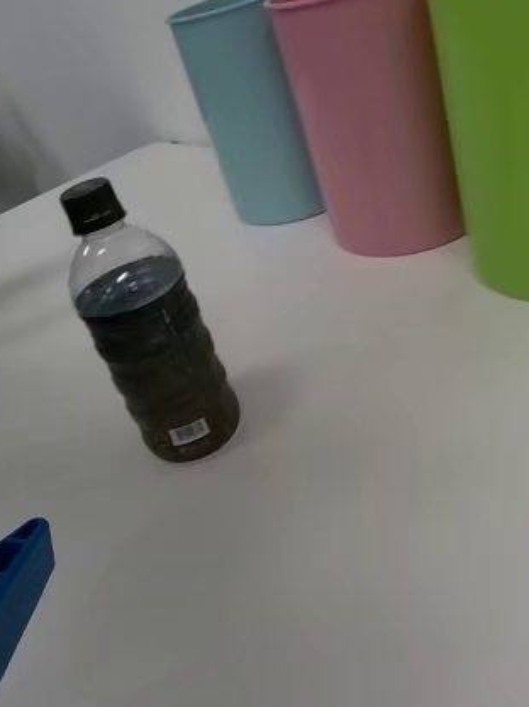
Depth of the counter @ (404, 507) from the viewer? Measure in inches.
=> 14.1
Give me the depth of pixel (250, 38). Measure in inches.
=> 23.8
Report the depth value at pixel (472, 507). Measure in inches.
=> 13.5
